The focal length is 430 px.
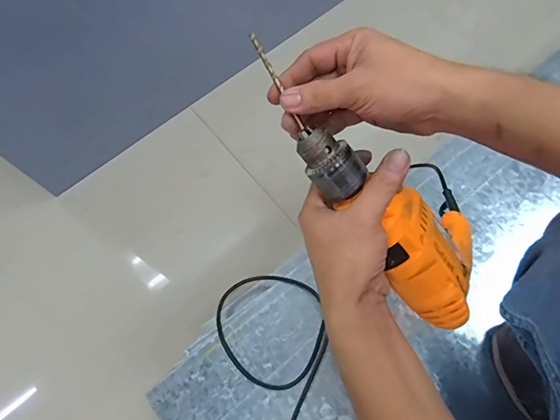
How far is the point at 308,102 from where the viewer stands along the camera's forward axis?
314 millimetres

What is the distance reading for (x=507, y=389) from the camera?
61.1 cm

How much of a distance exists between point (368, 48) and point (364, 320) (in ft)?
0.65

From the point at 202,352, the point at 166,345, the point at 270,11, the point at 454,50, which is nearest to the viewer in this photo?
the point at 202,352

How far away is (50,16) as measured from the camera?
64.8cm

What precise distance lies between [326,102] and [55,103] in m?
0.49

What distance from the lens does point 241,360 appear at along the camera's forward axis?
0.68 metres

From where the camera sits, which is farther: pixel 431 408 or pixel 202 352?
pixel 202 352

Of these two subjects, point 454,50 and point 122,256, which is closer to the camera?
point 122,256

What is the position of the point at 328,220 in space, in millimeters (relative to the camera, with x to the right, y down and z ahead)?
(38, 7, 333)

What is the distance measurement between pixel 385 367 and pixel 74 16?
2.215 ft

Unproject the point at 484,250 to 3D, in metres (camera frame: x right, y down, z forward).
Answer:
(0.339, 0.066, 0.693)

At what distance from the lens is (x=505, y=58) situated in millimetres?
1635

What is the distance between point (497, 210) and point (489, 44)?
1237 millimetres

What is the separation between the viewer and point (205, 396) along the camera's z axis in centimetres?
66.7

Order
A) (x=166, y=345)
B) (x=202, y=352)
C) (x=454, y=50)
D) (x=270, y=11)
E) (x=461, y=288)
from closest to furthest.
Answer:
(x=461, y=288) < (x=202, y=352) < (x=166, y=345) < (x=270, y=11) < (x=454, y=50)

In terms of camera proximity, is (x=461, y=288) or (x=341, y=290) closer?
(x=341, y=290)

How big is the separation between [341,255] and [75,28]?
59.9cm

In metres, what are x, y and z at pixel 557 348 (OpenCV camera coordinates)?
(0.218, 0.108, 0.330)

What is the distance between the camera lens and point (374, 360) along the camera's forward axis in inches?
12.43

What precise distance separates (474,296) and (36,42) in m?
0.76

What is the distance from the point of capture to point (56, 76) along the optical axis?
64.6 cm

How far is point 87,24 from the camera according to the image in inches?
26.94
